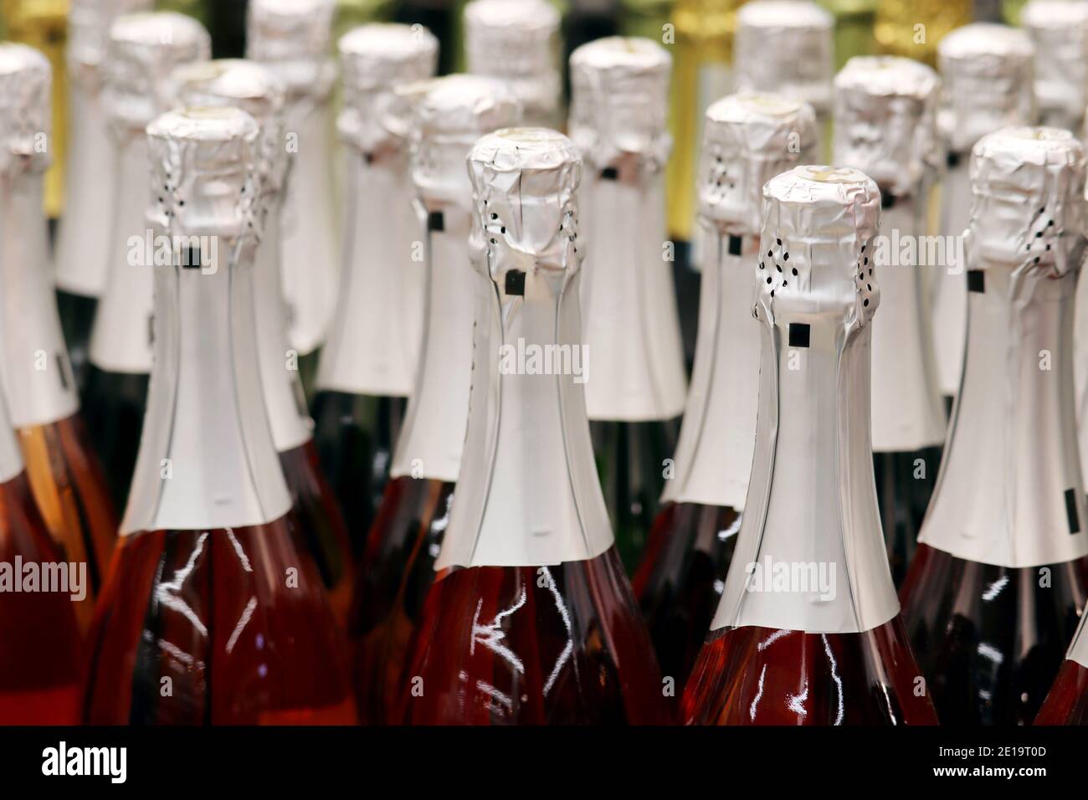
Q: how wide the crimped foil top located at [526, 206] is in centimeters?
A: 2.8 cm
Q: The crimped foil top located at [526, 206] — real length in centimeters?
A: 4.3 cm
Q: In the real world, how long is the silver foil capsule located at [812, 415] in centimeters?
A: 12.5 cm
